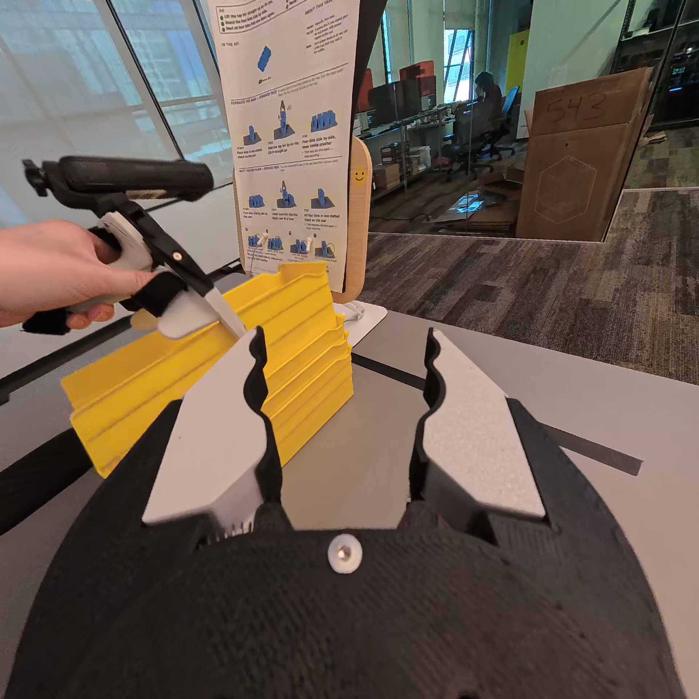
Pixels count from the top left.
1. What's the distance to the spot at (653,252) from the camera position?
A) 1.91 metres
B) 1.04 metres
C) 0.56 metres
A)
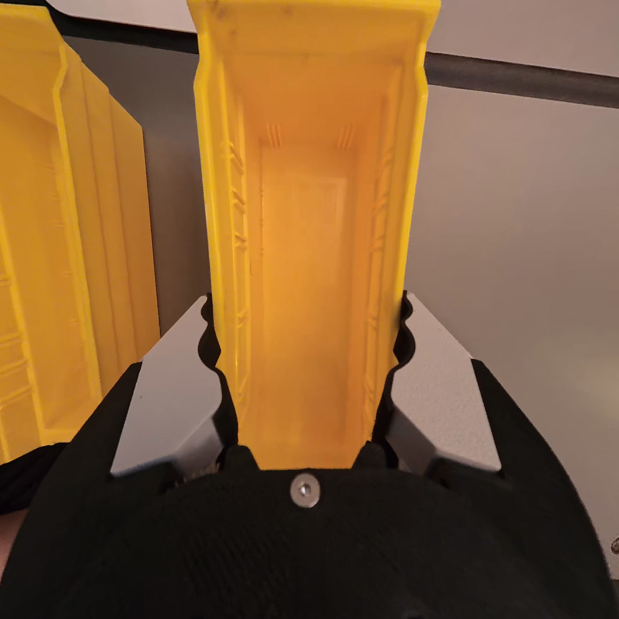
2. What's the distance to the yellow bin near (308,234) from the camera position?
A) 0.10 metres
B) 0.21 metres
B)
